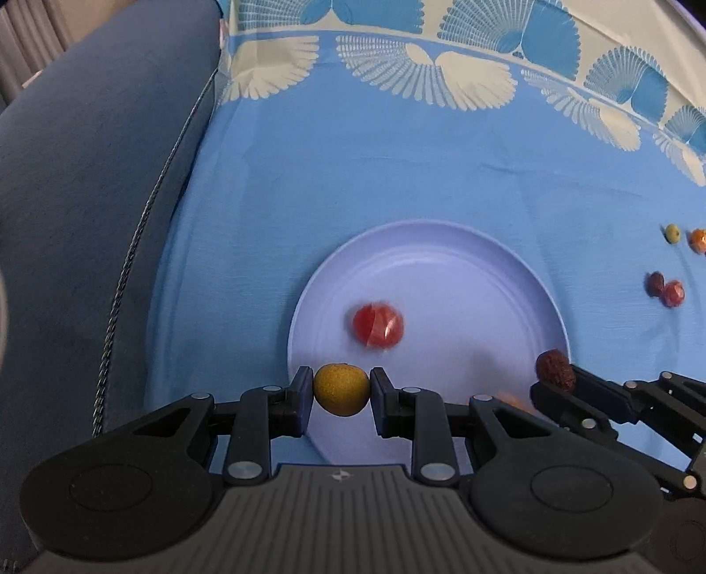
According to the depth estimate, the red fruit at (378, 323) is 20.7 centimeters from the camera.
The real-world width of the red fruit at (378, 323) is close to 3.3 centimeters.
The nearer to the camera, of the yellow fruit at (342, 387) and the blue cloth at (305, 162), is the yellow fruit.
